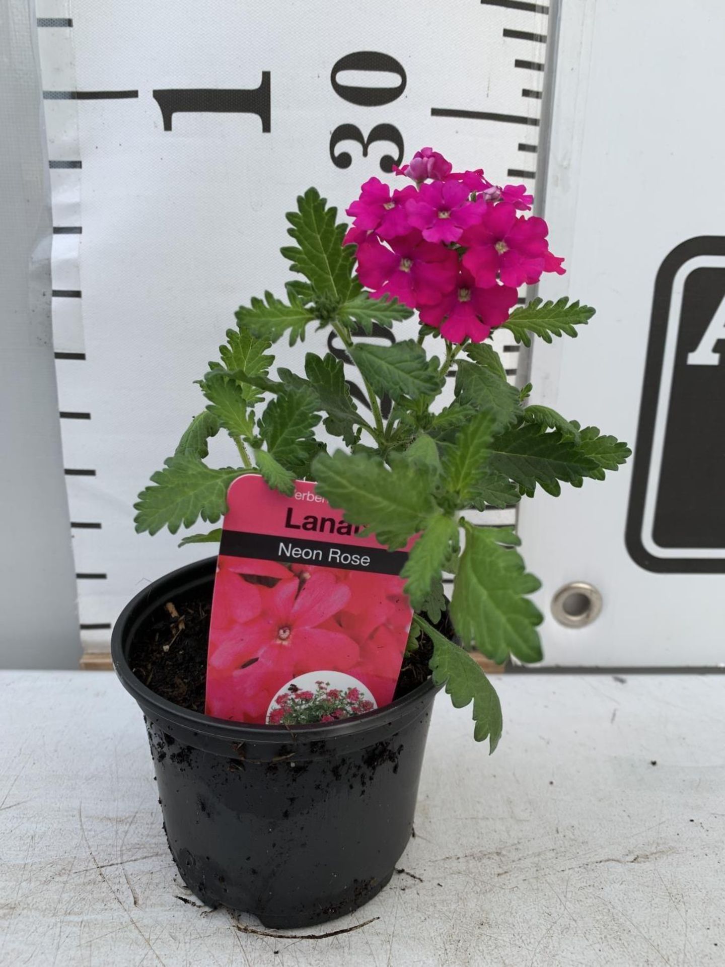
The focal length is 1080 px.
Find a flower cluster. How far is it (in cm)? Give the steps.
Location: (449, 245)
Opposite edges: (349, 208), (562, 274)
Size in the image = √((562 - 349)² + (274 - 208)²) = 223 px
True size ≈ 7.4 cm
Depth = focal length · true size / size in the image = 1080 · 7.4 / 223 = 35.8 cm
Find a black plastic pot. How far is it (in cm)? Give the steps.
Location: (279, 790)
Opposite edges: (111, 651), (386, 880)
Size in the image = √((386 - 111)² + (880 - 651)²) = 358 px
True size ≈ 13.4 cm
Depth = focal length · true size / size in the image = 1080 · 13.4 / 358 = 40.4 cm
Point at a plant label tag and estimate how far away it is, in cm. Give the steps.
Location: (301, 611)
Opposite edges: (295, 483), (316, 721)
Size in the image = √((316 - 295)² + (721 - 483)²) = 239 px
True size ≈ 8.4 cm
Depth = focal length · true size / size in the image = 1080 · 8.4 / 239 = 38.0 cm
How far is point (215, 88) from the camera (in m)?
0.507
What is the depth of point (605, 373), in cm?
56.5
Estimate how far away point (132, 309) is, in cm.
53.9
